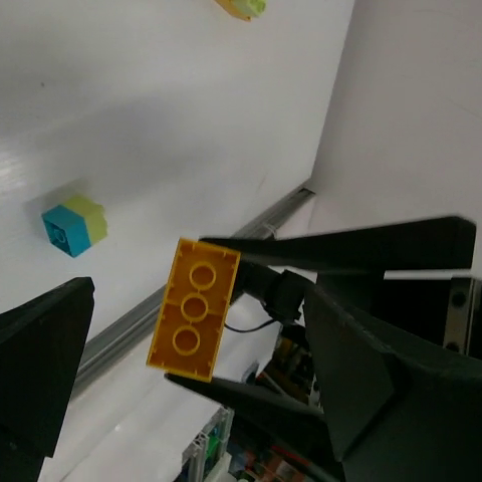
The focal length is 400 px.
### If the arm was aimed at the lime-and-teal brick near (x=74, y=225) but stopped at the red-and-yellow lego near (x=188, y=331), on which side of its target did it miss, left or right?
right

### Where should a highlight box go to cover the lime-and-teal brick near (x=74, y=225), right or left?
left

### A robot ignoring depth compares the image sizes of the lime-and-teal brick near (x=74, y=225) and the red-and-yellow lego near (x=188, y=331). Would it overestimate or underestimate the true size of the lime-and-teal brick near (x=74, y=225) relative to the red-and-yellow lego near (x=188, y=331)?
underestimate

